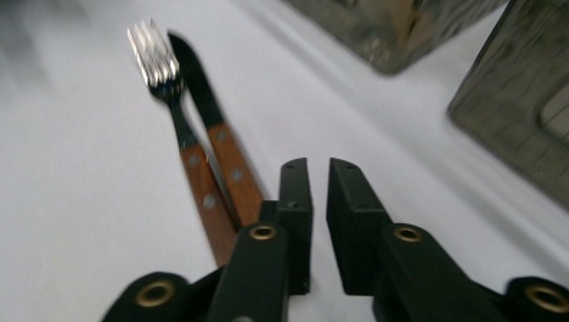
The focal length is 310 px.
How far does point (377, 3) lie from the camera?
0.533 ft

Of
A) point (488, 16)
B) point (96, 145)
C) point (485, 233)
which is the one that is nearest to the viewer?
point (485, 233)

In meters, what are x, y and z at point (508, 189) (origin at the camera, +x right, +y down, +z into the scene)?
(0.109, 0.014, 0.150)

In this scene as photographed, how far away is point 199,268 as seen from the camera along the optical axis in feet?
0.474

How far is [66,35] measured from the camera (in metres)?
0.247

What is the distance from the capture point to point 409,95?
0.184 m

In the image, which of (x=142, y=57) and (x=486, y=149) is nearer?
(x=486, y=149)

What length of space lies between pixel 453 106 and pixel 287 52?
10.9 centimetres

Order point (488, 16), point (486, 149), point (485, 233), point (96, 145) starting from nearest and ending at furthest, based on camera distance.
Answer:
point (485, 233) < point (486, 149) < point (96, 145) < point (488, 16)

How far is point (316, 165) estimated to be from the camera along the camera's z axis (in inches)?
6.56

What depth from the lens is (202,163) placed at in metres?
0.163

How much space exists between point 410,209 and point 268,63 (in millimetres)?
127

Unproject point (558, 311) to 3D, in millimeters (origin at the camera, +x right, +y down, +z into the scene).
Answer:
(45, 25, 51)

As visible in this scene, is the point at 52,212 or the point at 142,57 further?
the point at 142,57

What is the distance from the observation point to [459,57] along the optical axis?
7.66 inches

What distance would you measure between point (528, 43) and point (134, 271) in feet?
0.630

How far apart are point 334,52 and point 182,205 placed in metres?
0.136

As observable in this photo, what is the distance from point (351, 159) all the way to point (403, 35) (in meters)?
0.073

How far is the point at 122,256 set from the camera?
15.1 cm

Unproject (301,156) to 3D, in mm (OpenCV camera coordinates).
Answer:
(9, -2, 170)

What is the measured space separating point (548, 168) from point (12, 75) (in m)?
0.337

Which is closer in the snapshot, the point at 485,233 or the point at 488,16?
the point at 485,233

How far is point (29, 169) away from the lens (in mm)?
184
